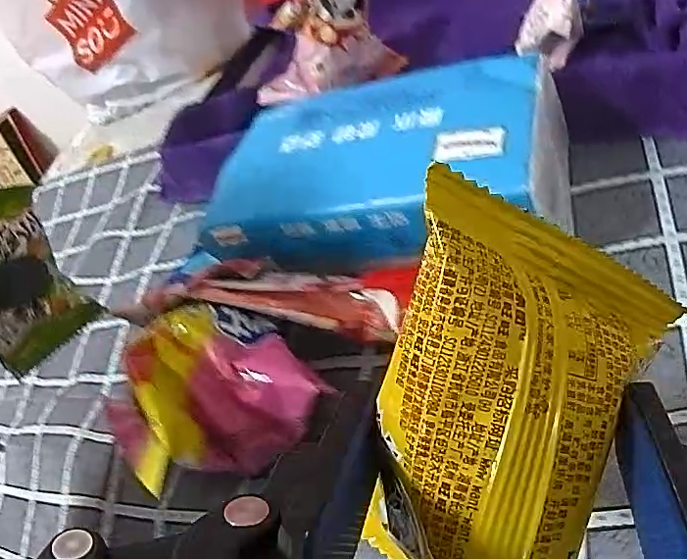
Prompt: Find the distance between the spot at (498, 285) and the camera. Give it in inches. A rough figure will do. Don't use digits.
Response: Three inches

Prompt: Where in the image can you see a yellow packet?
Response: (510, 407)

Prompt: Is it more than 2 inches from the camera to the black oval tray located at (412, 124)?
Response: No black oval tray in this image

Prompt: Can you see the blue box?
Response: Yes

